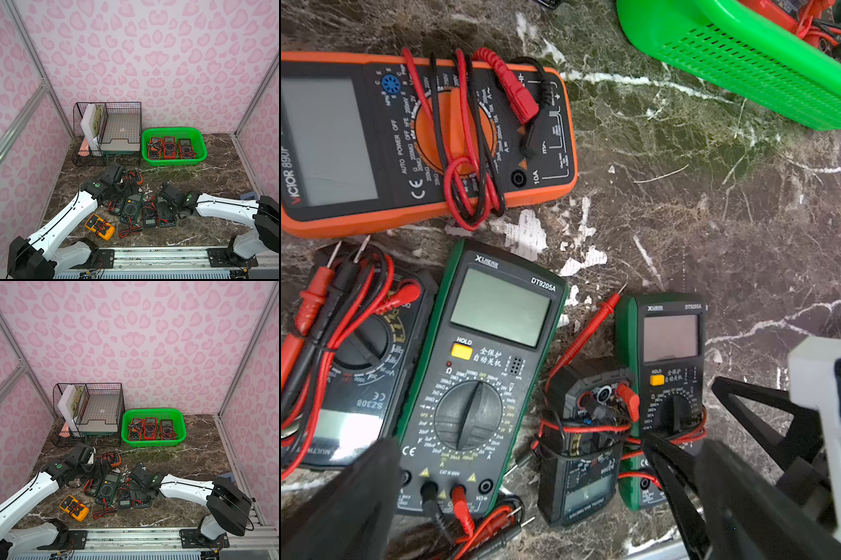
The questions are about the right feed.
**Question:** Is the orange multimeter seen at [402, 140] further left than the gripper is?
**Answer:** Yes

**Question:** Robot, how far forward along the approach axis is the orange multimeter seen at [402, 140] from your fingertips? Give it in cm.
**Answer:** Approximately 11.4 centimetres

